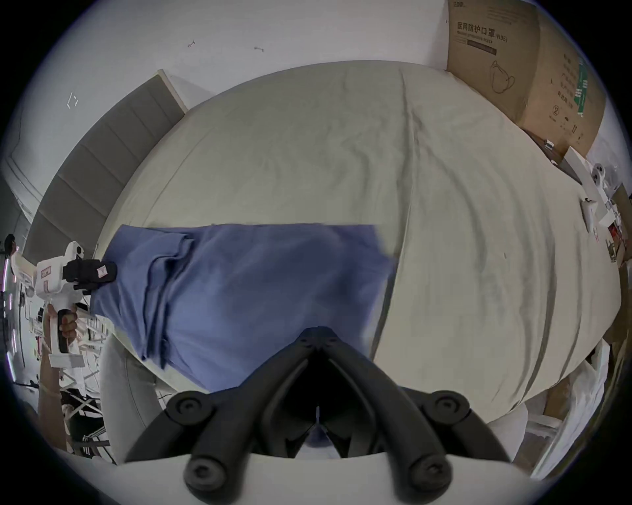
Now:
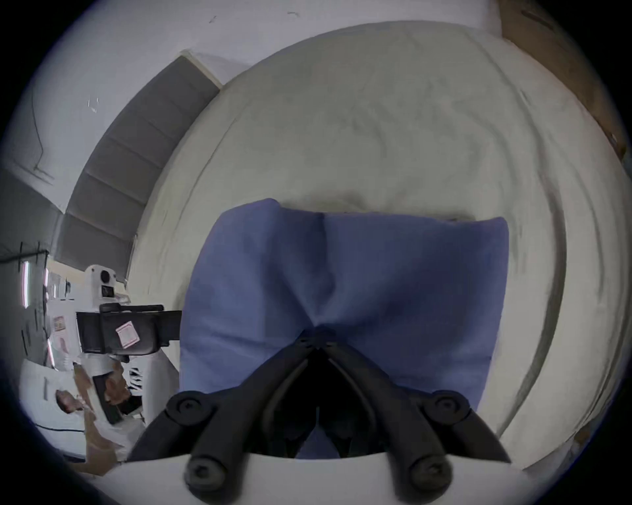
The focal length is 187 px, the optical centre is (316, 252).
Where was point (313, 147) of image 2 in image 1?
[238, 180]
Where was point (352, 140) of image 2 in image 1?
[261, 175]
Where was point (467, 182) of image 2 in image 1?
[326, 197]
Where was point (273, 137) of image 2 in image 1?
[215, 171]
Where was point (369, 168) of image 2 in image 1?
[266, 194]
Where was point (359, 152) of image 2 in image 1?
[263, 183]
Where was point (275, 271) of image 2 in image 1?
[202, 256]
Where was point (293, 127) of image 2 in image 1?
[229, 164]
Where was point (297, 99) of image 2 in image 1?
[237, 140]
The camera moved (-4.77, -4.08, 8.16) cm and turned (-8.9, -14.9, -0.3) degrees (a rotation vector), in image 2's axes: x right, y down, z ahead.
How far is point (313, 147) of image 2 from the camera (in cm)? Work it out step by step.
In image 1: (238, 180)
Lens distortion: too large to triangulate
Depth by eye ≈ 17.3 cm
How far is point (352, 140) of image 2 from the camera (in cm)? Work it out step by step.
In image 1: (261, 175)
Lens distortion: too large to triangulate
Depth by eye ≈ 15.5 cm
